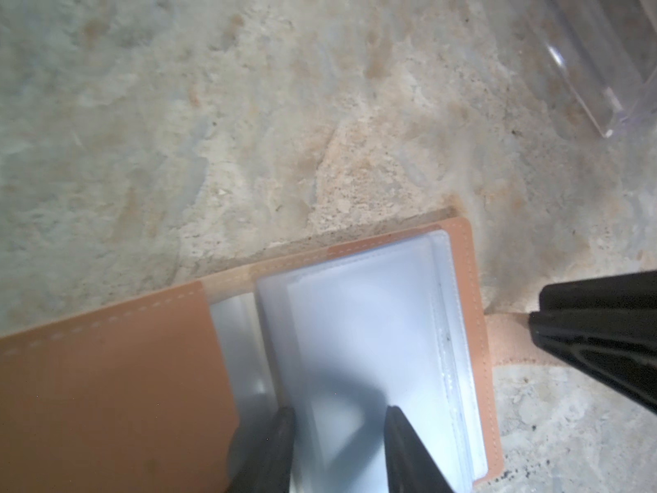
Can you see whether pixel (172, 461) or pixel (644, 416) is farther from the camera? Pixel (644, 416).
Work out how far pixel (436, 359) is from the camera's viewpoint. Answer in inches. 4.2 inches.
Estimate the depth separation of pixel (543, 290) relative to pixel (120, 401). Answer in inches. 1.0 inches.
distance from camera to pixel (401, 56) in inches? 4.2 inches.
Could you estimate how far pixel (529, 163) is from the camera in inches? 4.8 inches.
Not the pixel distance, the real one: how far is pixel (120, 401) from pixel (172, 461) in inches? 0.9 inches.
